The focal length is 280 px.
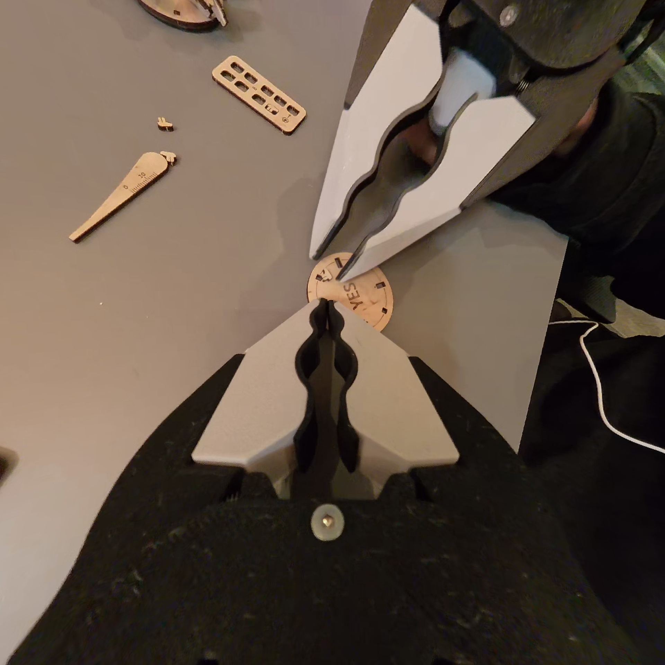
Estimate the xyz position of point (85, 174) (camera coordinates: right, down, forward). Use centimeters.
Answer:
(-11.5, -7.4, 13.0)

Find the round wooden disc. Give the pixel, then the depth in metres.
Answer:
(367, 291), 0.164 metres

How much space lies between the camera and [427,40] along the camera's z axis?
10.8 centimetres

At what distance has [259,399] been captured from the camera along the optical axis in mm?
80

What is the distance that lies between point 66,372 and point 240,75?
0.612 ft

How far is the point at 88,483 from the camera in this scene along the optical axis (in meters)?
0.106

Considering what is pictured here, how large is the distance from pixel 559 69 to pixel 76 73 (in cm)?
21.7

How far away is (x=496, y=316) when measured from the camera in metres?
0.198

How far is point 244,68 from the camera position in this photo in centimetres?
17.0

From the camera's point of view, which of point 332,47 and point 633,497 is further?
point 332,47

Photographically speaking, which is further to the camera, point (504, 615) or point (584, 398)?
point (584, 398)

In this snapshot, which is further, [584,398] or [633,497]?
[584,398]

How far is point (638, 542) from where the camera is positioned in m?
0.149

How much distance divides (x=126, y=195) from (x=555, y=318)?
40.2 centimetres

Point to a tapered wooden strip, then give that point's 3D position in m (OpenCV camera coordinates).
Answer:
(118, 196), at (-0.099, -0.063, 0.130)

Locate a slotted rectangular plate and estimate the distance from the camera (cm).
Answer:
[259,94], 16.9 cm

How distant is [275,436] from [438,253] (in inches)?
6.77

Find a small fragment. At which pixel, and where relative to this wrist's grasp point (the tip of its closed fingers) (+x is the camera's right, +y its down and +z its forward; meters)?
[165, 123], offset (-0.087, -0.094, -0.008)

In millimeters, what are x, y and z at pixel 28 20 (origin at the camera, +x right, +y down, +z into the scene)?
(-149, -153, 137)

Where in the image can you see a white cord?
(599,389)

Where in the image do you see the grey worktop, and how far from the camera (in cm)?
(180, 324), 12.9 cm

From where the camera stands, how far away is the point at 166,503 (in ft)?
0.185

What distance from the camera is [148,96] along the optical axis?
0.149 metres
